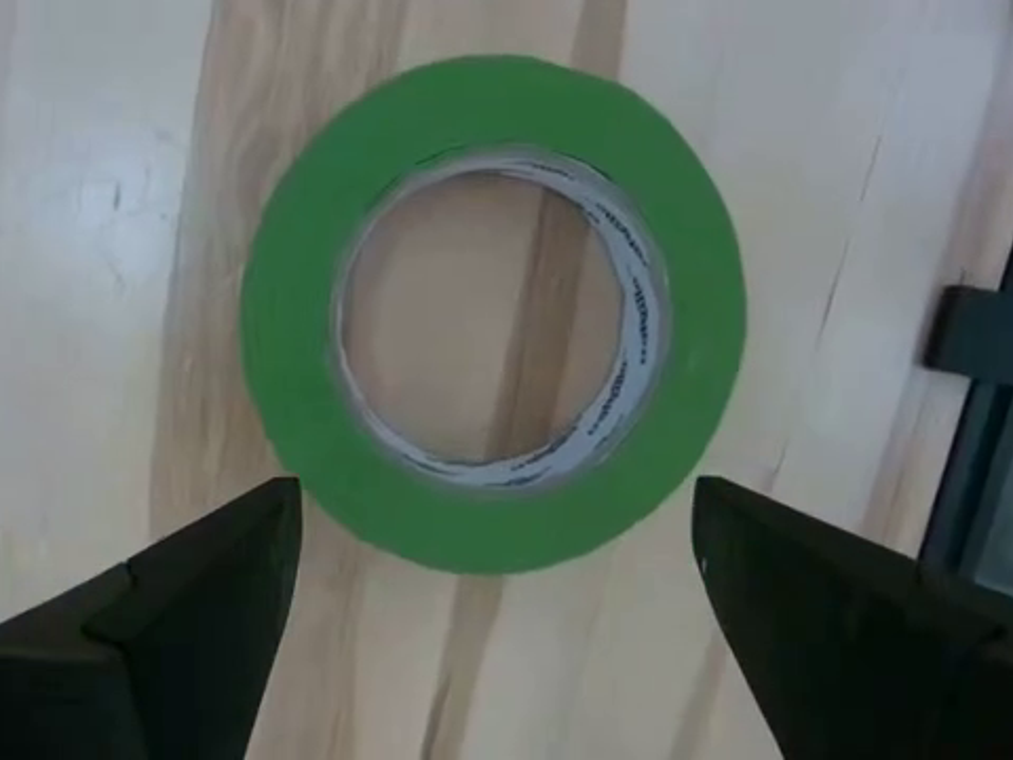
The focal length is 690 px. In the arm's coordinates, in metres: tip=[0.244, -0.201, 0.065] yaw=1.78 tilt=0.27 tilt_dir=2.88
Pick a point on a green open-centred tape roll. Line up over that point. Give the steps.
Green open-centred tape roll: at (503, 115)
Going straight down, the gripper lands at: (443, 427)
Gap right in the image ~ 0.014 m
Gap up in the image ~ 0.079 m
Image right, in the arm's axes = (cos(yaw), sin(yaw)) = (cos(1.78), sin(1.78)) = (-0.208, 0.978)
Image up, in the arm's axes = (-sin(yaw), cos(yaw)) = (-0.978, -0.208)
Move = gap right * image right + gap up * image up = 0.014 * (-0.208, 0.978) + 0.079 * (-0.978, -0.208) = (-0.080, -0.003) m
New position = tip + move = (0.244, -0.201) + (-0.080, -0.003) = (0.164, -0.204) m
Distance to move = sqrt((-0.080)**2 + (-0.003)**2) = 0.080 m
Lined up before the move (within 0.02 m)? 0.080 >= 0.02, so no
